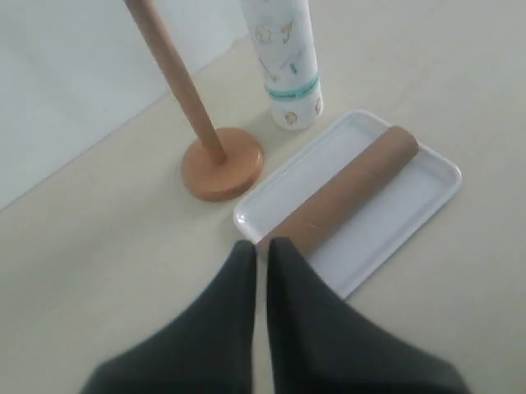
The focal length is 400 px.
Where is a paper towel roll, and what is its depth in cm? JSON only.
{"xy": [278, 24], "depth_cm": 48.3}
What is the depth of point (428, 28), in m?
0.68
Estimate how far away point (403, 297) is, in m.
0.45
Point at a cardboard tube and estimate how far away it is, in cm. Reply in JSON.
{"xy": [366, 176], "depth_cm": 49.9}
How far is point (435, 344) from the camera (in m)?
0.42
